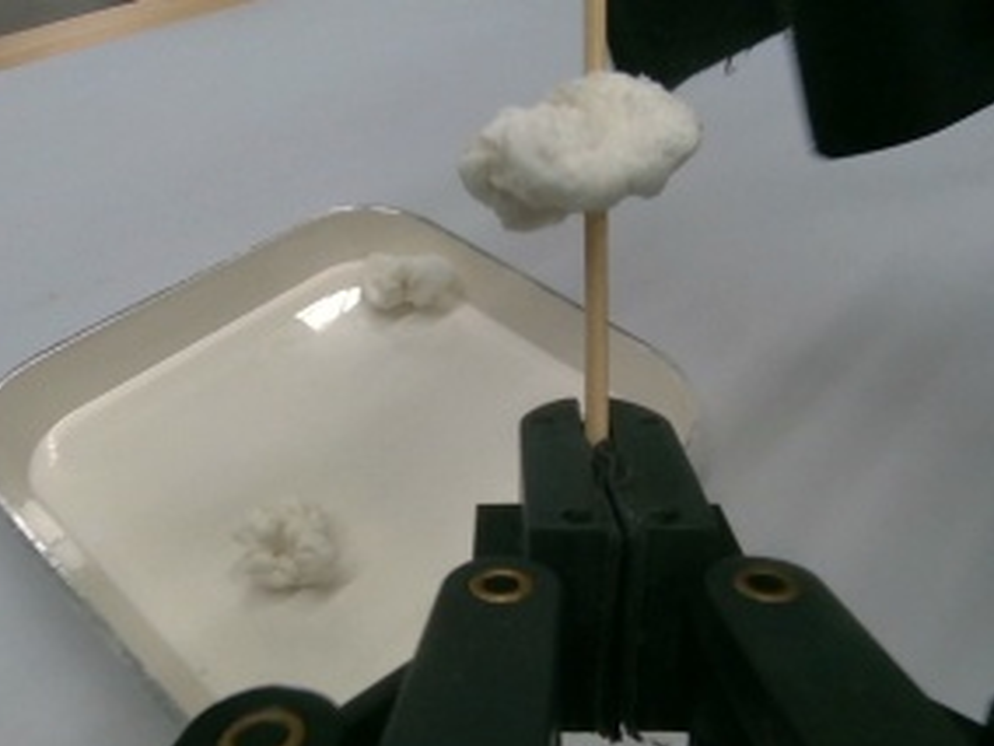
For the tray @ [250, 394] to be centred across the width of the image, it must move to the right.
The vertical direction in the picture that takes the tray @ [250, 394] to the small fluffy white ball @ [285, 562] is down.
